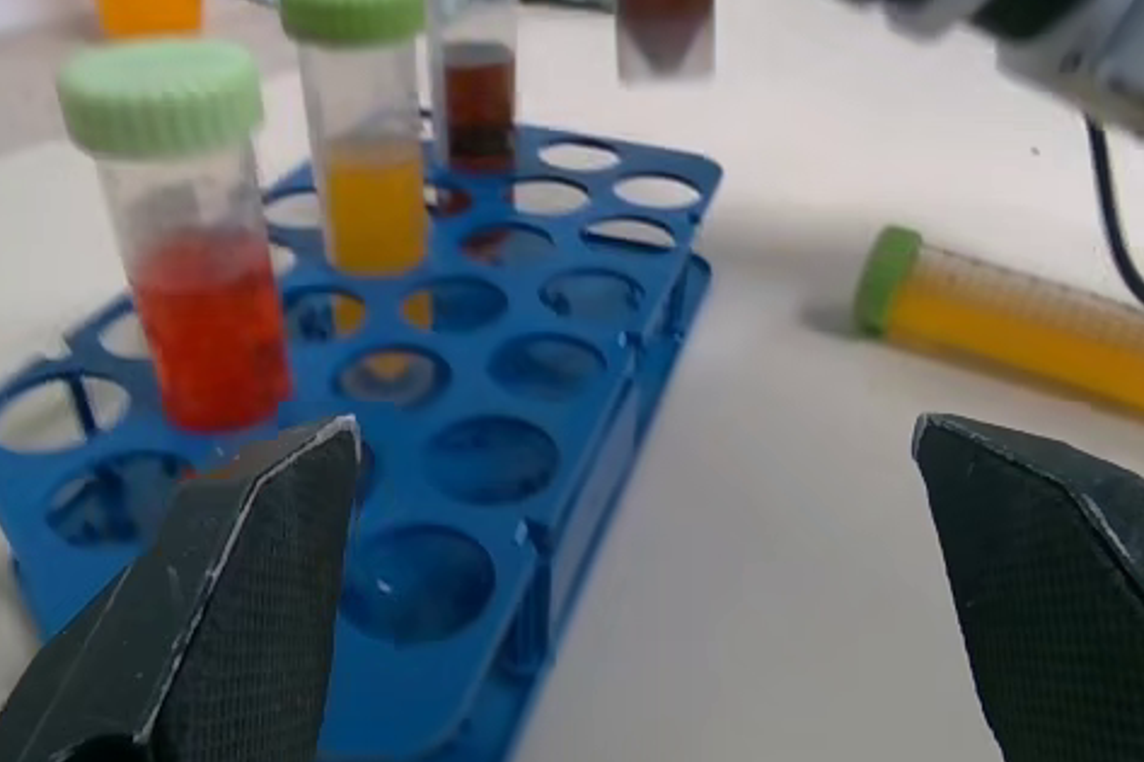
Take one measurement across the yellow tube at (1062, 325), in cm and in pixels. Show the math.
Actual span ≈ 3.0 cm
Opposite edges: (1044, 380), (1075, 289)
Span in pixels = √((1075 − 1044)² + (380 − 289)²) = 96 px
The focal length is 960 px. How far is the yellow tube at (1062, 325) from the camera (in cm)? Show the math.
Distance = focal length × actual span ÷ span in pixels = 960 × 3.0 ÷ 96 = 30.0 cm
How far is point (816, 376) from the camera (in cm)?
28.9
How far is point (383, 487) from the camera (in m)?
0.18
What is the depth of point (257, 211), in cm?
18.5
